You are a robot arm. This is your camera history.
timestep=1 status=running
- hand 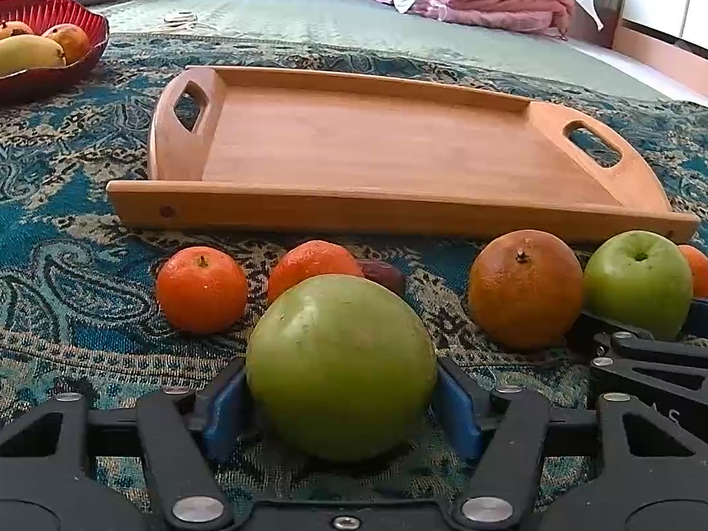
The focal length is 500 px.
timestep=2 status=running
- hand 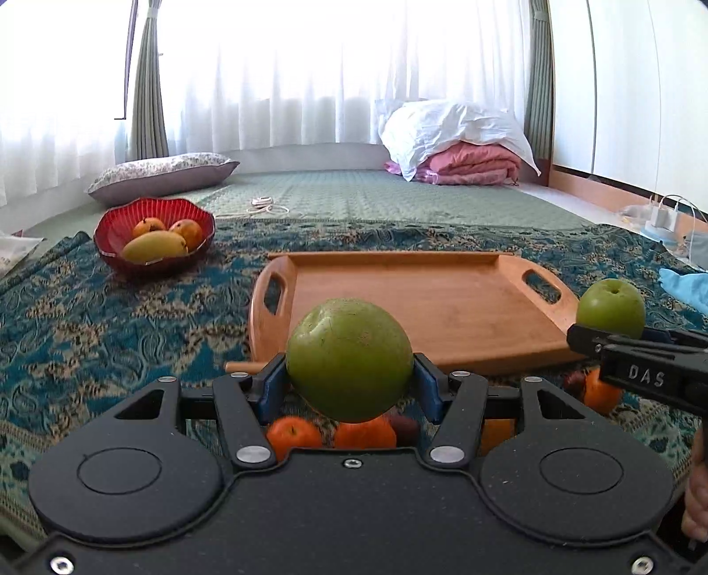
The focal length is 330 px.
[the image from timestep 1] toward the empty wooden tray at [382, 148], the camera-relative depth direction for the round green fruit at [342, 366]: farther
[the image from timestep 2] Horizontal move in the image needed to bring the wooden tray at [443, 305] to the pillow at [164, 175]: left.
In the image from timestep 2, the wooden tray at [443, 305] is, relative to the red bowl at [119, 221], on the right.
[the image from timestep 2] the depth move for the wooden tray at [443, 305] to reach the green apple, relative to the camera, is closer
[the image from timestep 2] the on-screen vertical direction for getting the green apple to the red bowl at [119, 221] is up
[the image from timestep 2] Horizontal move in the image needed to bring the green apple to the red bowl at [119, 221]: left.
